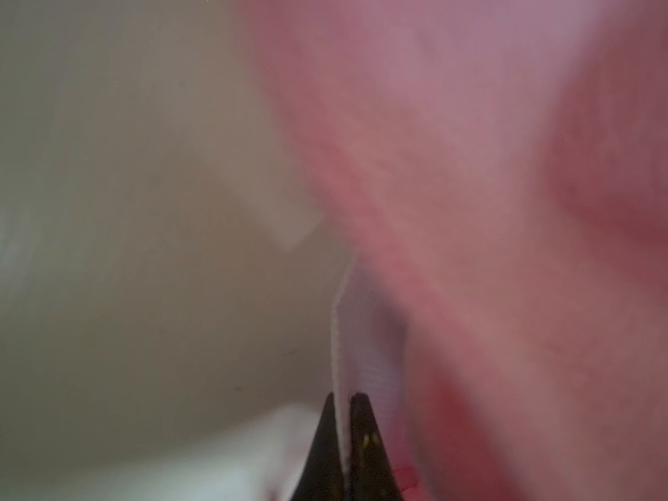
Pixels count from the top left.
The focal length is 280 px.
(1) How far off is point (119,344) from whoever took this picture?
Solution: 6.7 centimeters
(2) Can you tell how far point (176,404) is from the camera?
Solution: 7.9 centimeters
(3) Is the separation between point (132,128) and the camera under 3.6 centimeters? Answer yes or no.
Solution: no
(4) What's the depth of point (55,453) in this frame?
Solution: 6.8 centimeters
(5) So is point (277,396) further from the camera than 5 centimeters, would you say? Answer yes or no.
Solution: yes
